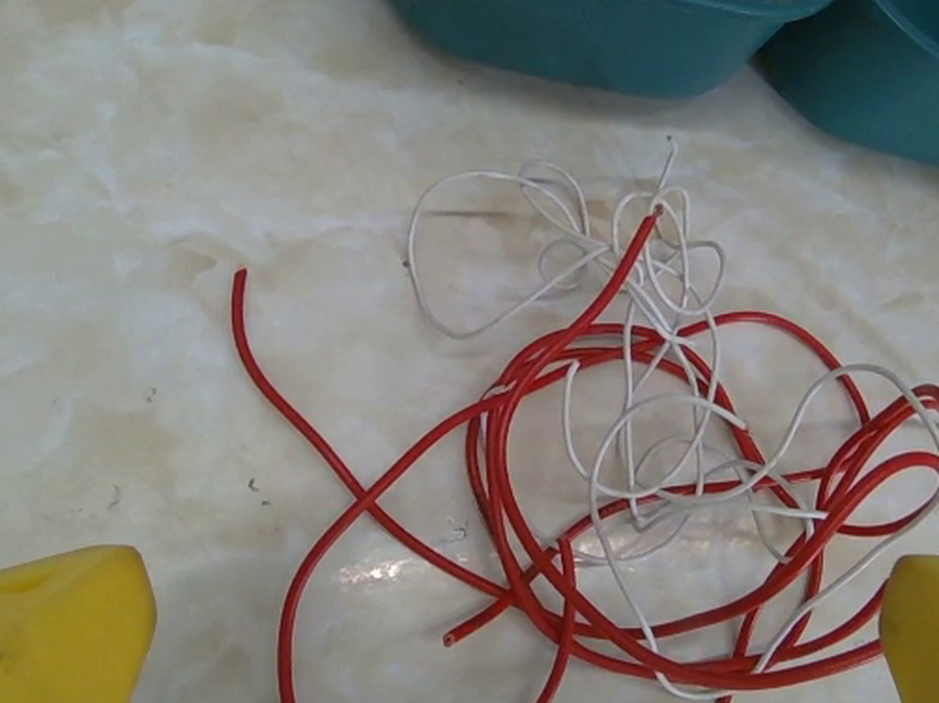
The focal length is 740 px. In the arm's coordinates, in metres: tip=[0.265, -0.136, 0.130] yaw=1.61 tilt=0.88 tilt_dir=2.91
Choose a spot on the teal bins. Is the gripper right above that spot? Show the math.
Teal bins: at (580, 32)
Spot straight below the gripper: (381, 601)
Gap right in the image ≈ 0.045 m
Gap up in the image ≈ 0.167 m
Image right, in the arm's axes = (cos(yaw), sin(yaw)) = (cos(1.61), sin(1.61)) = (-0.039, 0.999)
Image up, in the arm's axes = (-sin(yaw), cos(yaw)) = (-0.999, -0.039)
Move = gap right * image right + gap up * image up = 0.045 * (-0.039, 0.999) + 0.167 * (-0.999, -0.039) = (-0.169, 0.038) m
Goal = tip + move = (0.265, -0.136) + (-0.169, 0.038) = (0.096, -0.098) m
Length of the move = sqrt((-0.169)^2 + 0.038^2) = 0.173 m
Lined up (within 0.02 m)? 0.173 >= 0.02, so no
